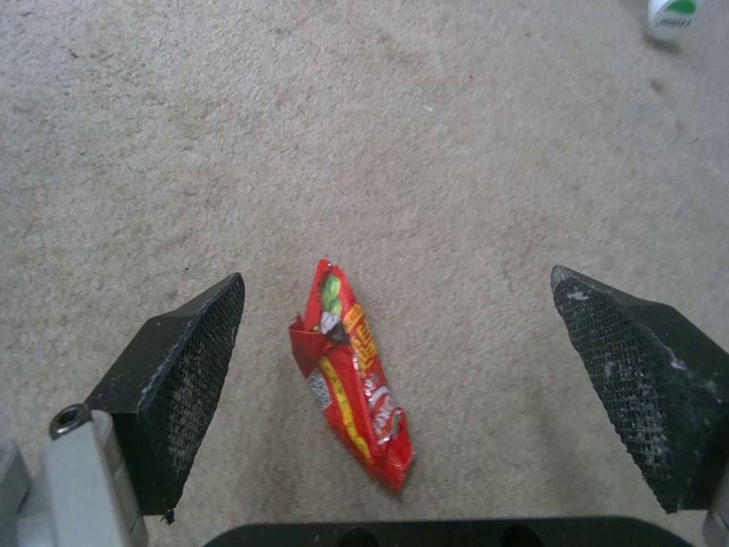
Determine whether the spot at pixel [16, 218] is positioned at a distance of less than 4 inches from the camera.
No.

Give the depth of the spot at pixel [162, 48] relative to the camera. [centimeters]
Roughly 23.6 centimeters.

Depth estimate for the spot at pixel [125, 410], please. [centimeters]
Roughly 7.2 centimeters.

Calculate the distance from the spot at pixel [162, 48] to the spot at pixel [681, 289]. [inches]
Roughly 13.5 inches.

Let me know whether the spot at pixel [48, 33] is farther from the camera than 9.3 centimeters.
Yes.

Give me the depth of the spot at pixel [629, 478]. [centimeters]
Roughly 16.8 centimeters.

